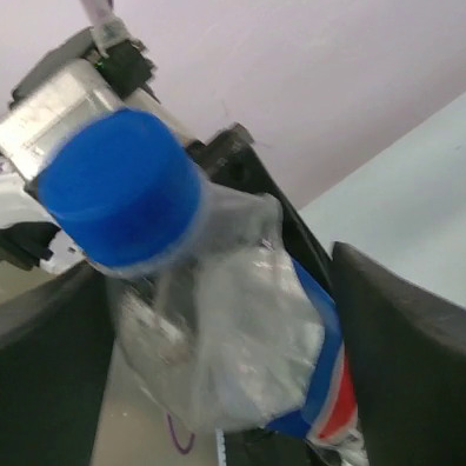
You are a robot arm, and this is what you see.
Q: Rotate the picture so its left edge becomes the top. Is the bottle at pixel (230, 335) now below or above the blue cap at pixel (120, 186)?
A: below
Q: If someone said the bottle at pixel (230, 335) is to the right of the blue cap at pixel (120, 186) in this photo, would they be wrong?
A: no
